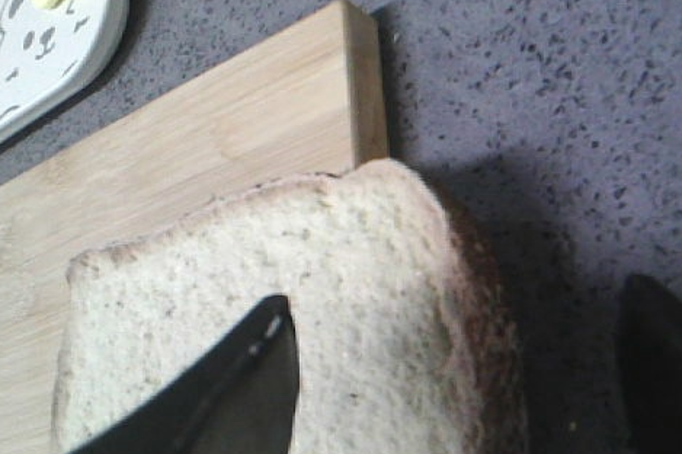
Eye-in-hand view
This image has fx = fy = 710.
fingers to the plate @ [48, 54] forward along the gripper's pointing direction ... 0.24 metres.
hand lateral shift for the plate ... Left by 0.20 metres.
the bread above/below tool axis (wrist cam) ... Down by 0.03 metres.
